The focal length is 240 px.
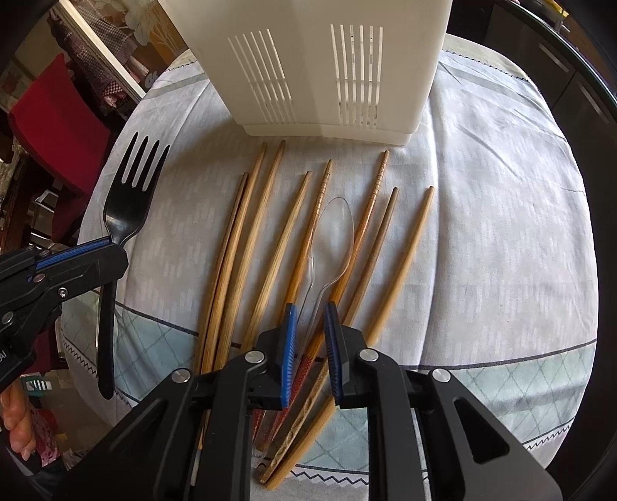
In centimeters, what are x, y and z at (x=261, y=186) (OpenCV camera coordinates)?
(-3.2, -4.8, 16.2)

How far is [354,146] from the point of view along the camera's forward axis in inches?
6.21

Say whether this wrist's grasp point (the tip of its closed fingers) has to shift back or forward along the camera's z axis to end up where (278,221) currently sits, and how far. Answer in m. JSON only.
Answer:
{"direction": "forward", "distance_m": 0.025}

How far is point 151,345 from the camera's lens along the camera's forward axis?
0.489ft

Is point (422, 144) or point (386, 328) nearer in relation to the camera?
point (386, 328)

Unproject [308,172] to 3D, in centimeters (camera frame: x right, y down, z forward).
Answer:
(0.1, -5.6, 15.6)

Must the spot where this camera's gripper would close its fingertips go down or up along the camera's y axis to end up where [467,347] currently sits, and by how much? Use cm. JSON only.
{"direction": "down", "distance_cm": 2.2}

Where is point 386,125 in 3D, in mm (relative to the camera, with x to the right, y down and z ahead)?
(53, -85, 133)

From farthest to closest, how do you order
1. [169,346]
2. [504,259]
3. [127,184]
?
[169,346] > [504,259] > [127,184]

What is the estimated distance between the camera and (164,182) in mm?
183

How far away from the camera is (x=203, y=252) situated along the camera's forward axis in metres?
0.16

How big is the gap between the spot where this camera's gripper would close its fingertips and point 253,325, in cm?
3.5

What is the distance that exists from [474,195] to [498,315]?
0.278ft

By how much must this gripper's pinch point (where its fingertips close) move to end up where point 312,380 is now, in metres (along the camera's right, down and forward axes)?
(0.002, 0.038, -0.002)

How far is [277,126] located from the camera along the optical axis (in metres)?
0.16

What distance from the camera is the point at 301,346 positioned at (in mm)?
133

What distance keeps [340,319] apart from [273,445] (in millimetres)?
99

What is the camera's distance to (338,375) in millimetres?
73

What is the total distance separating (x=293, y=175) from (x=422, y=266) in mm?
105

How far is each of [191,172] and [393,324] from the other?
0.19 m

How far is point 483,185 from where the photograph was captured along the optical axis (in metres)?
0.14

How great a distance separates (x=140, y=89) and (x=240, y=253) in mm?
864

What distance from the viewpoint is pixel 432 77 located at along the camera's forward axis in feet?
0.28

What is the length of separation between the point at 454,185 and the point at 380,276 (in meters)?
0.09

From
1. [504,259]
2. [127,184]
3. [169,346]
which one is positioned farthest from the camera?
[169,346]

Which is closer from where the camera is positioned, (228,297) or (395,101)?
(395,101)

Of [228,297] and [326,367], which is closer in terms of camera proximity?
[326,367]
